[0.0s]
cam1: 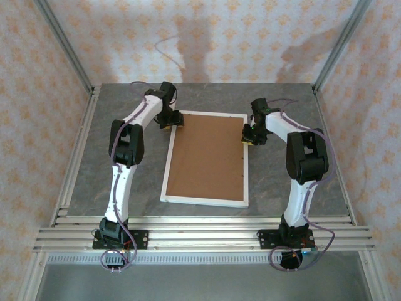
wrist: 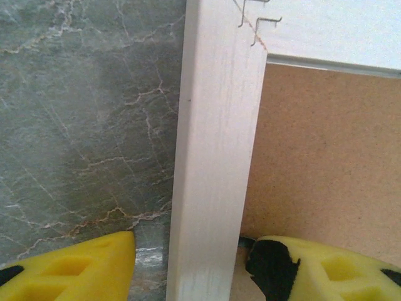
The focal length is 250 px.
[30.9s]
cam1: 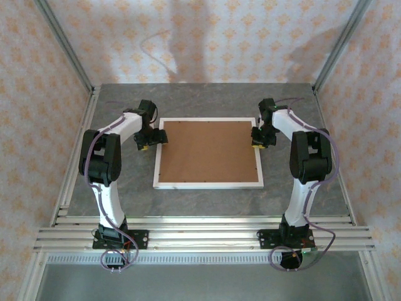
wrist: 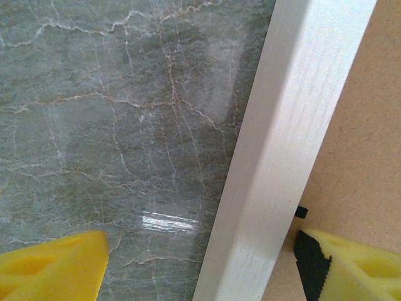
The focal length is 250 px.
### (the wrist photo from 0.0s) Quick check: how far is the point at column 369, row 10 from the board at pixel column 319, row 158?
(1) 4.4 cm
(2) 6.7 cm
(1)

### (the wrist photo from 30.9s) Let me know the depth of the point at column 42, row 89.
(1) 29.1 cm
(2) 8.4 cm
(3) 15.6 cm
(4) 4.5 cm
(2)

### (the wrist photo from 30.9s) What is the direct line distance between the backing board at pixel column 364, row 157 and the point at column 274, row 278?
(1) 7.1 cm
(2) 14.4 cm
(1)

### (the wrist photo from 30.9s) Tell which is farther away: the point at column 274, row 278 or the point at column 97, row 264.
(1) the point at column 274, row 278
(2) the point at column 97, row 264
(1)

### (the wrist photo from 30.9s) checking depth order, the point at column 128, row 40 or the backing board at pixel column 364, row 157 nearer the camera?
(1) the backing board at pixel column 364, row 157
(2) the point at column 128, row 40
(2)

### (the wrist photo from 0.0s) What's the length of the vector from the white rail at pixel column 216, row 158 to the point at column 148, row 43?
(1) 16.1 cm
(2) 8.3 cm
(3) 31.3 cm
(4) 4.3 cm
(4)

